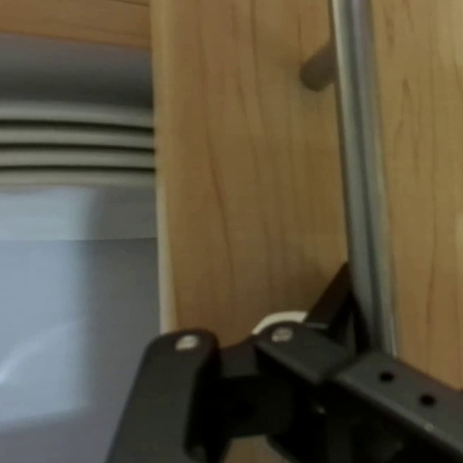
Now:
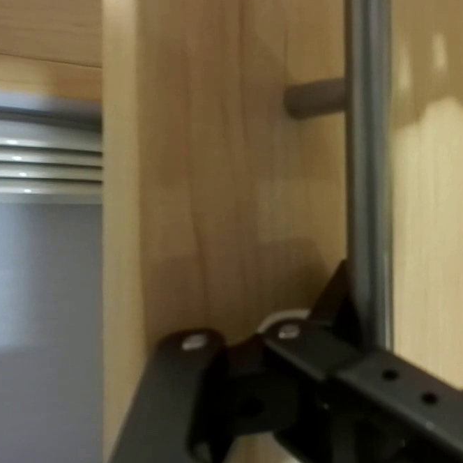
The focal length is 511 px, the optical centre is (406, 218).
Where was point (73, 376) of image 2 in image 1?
hidden
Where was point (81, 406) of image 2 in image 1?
out of view
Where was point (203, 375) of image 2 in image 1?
on the gripper
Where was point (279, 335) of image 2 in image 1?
on the gripper
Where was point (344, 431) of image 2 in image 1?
on the gripper
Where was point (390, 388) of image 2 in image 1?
on the gripper
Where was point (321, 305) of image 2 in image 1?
on the gripper
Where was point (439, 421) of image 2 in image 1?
on the gripper
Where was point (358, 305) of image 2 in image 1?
on the gripper
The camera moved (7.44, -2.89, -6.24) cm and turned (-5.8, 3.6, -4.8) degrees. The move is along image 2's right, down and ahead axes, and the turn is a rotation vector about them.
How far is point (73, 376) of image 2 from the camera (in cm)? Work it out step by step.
Match in image 1: hidden, so can't triangulate
Depth by eye ≈ 45.8 cm
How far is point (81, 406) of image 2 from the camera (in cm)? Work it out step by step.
Match in image 1: out of view, so can't triangulate
Depth by eye ≈ 46.0 cm
